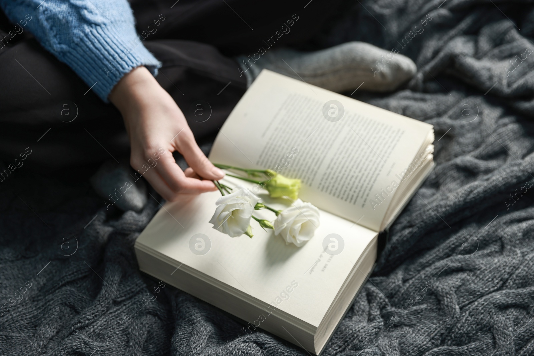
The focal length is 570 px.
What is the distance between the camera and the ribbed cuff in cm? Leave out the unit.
50
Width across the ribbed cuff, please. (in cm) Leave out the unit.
7
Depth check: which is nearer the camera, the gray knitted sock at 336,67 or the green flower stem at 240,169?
green flower stem
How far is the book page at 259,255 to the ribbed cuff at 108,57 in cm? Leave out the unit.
22
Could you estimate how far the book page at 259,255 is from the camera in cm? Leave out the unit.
46
